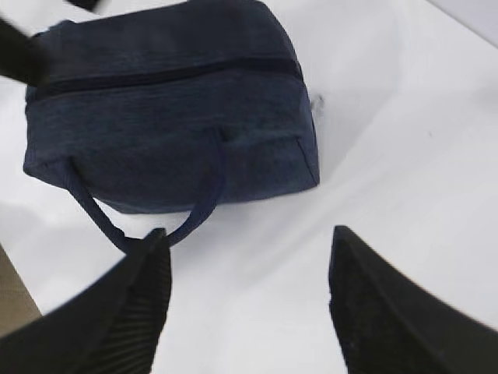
Pointing the fingers straight at the bag at pixel x=166, y=109 calls for a shift of 5.0 cm to the left and 0.7 cm up.
